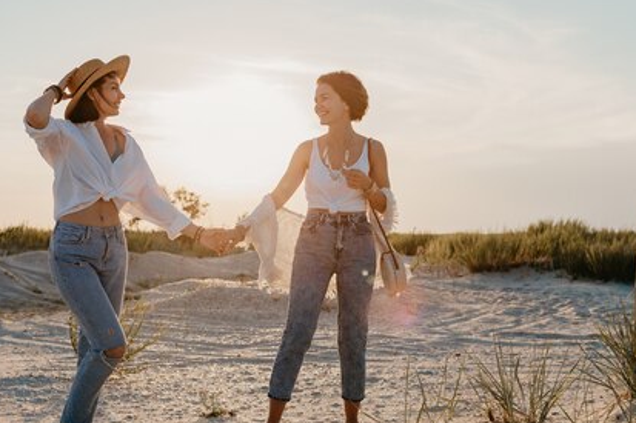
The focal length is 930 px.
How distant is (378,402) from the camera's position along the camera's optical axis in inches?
272

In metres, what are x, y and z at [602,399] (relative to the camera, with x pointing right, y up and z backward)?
(1.82, -1.20, -5.92)

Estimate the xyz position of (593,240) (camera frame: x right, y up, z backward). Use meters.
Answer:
(5.02, -0.53, -16.95)

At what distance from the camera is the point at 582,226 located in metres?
18.7

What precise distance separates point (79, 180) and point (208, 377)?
3.82 metres

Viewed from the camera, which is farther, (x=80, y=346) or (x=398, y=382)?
(x=398, y=382)

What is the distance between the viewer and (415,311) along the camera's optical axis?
12.6 m

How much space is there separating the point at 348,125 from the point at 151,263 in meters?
13.1

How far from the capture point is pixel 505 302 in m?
13.3

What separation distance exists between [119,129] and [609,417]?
308 cm

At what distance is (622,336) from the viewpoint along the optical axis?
4.97 metres

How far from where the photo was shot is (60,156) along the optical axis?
4.74 meters

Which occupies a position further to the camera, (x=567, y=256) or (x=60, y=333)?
(x=567, y=256)

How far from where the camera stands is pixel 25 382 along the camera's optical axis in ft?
25.2

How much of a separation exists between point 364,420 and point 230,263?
13291 millimetres

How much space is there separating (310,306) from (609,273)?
10500 mm

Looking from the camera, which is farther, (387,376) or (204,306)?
(204,306)

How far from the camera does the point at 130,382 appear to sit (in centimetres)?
772

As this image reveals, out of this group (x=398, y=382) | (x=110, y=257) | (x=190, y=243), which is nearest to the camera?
(x=110, y=257)

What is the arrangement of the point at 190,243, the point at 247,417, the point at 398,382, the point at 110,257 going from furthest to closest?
the point at 190,243, the point at 398,382, the point at 247,417, the point at 110,257

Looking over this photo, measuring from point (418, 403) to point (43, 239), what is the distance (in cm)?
1549

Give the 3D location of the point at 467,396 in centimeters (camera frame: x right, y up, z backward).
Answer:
(109, -135, -678)

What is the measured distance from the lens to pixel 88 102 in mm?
4845
